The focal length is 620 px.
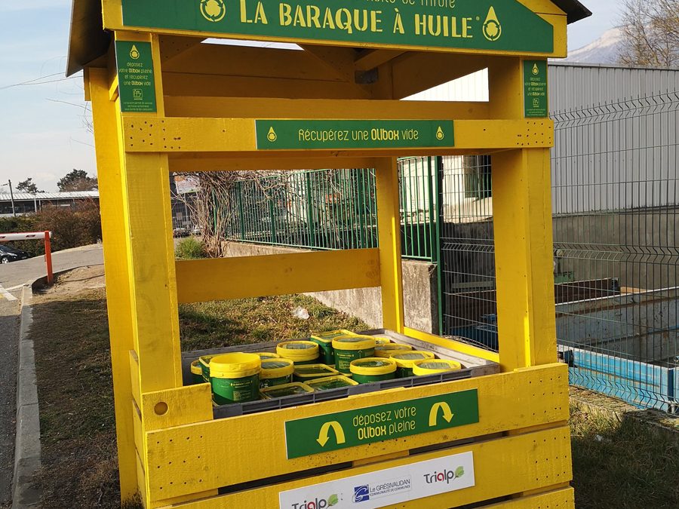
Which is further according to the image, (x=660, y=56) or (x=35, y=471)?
(x=660, y=56)

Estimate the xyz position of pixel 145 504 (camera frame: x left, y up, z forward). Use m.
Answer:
(0.90, -1.16, 2.87)

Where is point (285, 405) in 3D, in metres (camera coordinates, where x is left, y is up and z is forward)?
(0.23, -0.66, 2.70)

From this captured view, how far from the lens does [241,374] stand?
2.85 m

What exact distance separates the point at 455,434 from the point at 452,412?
0.35ft

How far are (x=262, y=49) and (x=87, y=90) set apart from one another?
1133 millimetres

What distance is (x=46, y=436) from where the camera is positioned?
551 cm

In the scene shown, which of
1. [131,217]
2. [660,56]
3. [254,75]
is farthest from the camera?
[660,56]

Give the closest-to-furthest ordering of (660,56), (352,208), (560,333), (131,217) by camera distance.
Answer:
(131,217), (560,333), (352,208), (660,56)

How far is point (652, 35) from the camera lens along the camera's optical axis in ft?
99.6

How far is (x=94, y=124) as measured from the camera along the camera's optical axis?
3.64 meters

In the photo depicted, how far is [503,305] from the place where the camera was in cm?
319

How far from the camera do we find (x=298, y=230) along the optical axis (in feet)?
40.5

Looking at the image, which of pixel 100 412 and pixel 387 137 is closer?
pixel 387 137

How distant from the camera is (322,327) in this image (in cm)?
924

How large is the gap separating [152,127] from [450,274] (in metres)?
5.14

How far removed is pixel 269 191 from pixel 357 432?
11.5 meters

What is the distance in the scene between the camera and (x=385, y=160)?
14.2ft

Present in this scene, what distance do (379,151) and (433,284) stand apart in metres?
4.17

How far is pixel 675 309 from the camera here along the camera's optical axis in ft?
23.6

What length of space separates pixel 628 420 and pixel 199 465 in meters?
3.68

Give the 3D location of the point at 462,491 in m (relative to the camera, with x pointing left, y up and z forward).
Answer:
(-0.56, -1.07, 2.79)

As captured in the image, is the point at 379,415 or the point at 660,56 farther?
the point at 660,56
